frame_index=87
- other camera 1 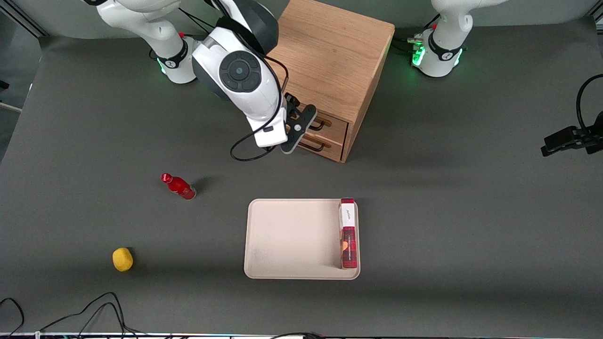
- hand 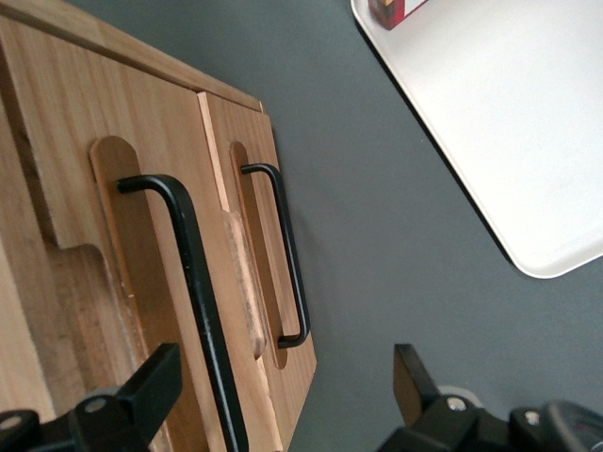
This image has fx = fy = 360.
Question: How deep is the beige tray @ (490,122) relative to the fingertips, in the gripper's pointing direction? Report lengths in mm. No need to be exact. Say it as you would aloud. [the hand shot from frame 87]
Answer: Two hundred forty-three millimetres

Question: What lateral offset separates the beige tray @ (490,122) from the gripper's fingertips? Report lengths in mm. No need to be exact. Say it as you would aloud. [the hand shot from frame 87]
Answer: Two hundred one millimetres right

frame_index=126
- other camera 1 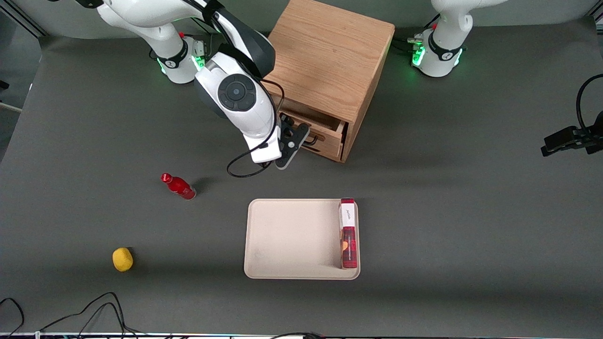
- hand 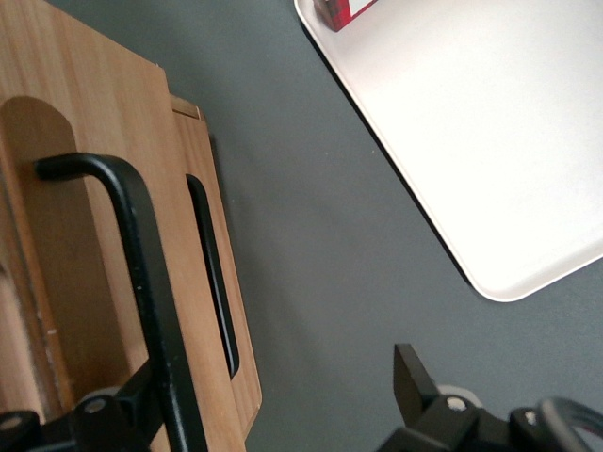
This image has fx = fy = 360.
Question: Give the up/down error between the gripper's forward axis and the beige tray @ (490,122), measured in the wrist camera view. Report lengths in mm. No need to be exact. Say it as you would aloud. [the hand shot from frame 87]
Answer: One hundred thirty-three millimetres up

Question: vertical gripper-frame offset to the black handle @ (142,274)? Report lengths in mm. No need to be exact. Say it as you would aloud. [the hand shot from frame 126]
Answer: Forty-two millimetres up

